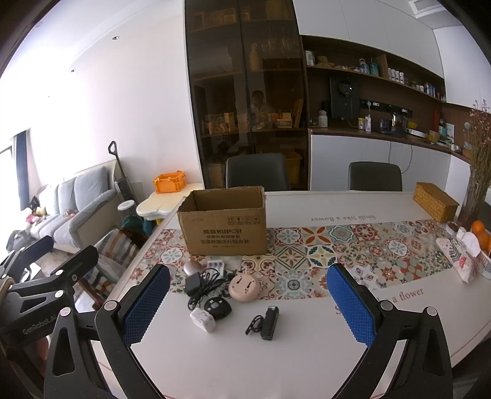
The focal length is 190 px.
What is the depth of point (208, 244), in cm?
51.3
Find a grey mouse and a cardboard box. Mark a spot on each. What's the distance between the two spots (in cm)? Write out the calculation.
Grey mouse: pixel (193, 266), depth ≈ 46.8 cm
Cardboard box: pixel (218, 220), depth ≈ 47.2 cm
Offset in the image plane ≈ 14.0 cm
Depth offset = 47.2 - 46.8 = 0.4 cm
Distance = √(offset in the image plane² + depth offset²) = √(14.0² + 0.4²) = 14.0 cm
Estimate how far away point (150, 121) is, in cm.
159.4
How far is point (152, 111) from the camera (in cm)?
154.5
